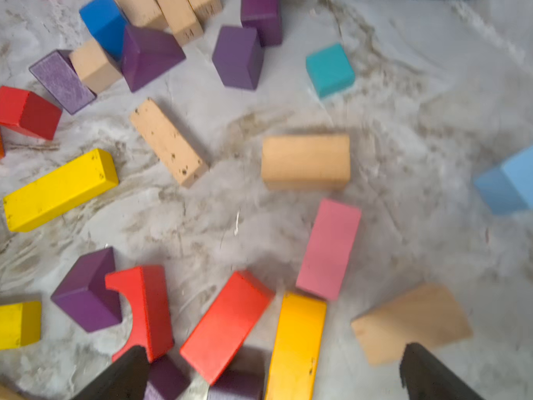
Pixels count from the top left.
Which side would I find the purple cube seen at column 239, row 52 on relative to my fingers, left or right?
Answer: left
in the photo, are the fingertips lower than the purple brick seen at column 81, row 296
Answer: yes
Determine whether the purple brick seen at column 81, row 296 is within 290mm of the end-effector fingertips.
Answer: yes
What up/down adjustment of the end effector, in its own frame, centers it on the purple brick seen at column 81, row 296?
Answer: 42mm down
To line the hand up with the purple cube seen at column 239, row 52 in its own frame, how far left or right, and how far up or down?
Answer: 30mm left, then 99mm up
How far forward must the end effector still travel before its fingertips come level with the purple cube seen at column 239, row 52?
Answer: roughly 160mm
